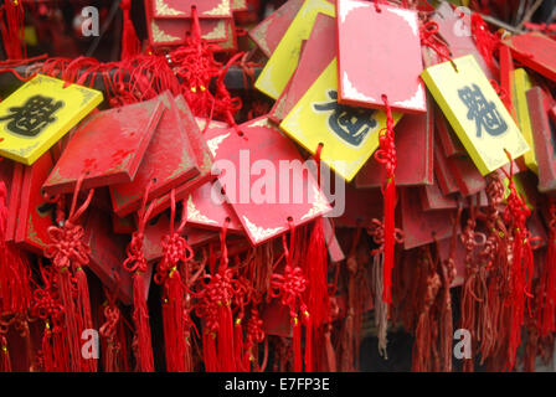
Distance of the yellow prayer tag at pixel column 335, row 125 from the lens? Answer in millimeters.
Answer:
782 mm
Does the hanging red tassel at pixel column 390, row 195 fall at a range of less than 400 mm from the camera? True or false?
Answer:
False
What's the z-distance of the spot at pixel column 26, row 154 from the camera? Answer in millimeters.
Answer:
744 mm
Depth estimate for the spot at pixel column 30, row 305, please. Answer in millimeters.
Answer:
777 mm
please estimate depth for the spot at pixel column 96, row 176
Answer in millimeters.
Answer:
722 mm
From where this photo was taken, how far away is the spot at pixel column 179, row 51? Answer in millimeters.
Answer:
851 mm
